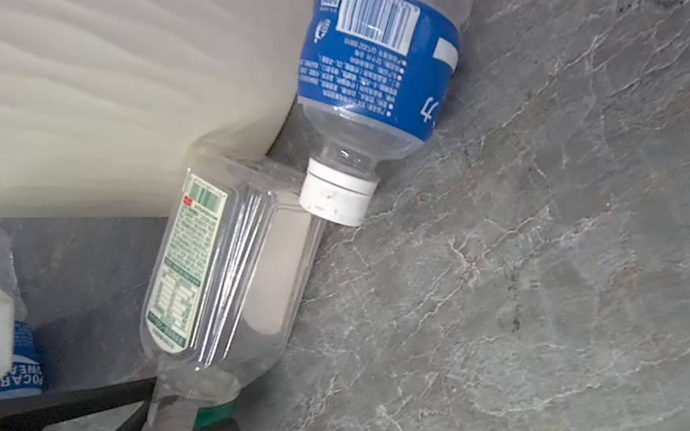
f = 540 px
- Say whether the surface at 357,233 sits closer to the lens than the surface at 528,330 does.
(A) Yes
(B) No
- (B) No
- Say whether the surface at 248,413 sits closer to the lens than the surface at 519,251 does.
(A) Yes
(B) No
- (B) No
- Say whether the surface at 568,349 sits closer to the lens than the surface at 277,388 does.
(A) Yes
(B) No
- (A) Yes
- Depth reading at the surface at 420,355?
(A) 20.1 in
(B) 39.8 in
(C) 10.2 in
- (C) 10.2 in
